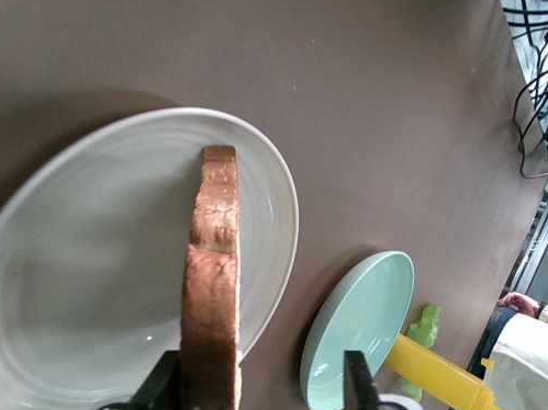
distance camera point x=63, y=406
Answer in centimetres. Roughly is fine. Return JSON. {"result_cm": 23}
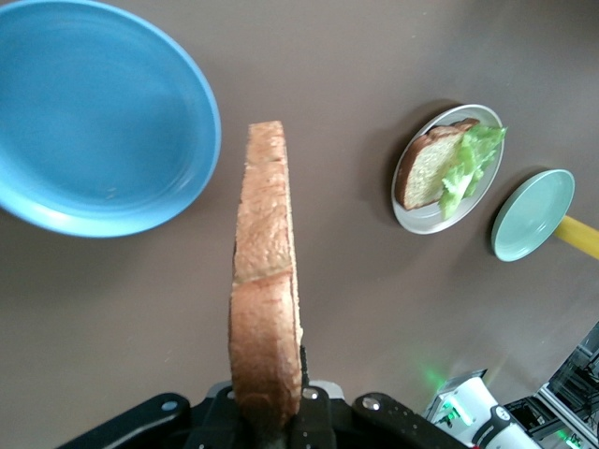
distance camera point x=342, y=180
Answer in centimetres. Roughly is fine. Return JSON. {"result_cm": 48}
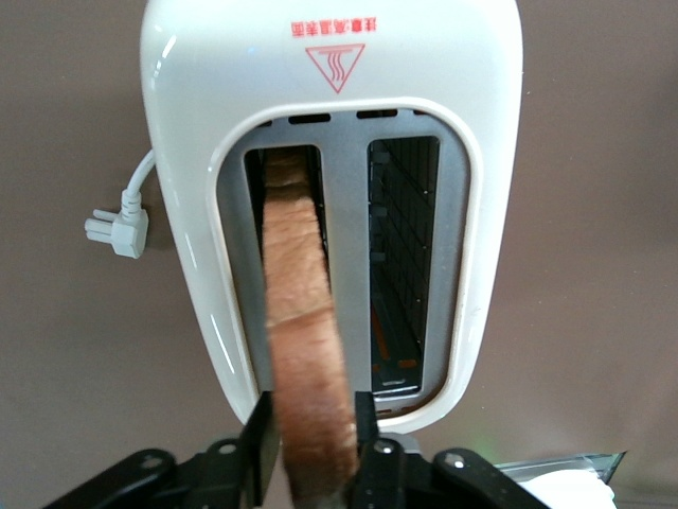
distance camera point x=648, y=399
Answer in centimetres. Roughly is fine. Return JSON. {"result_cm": 50}
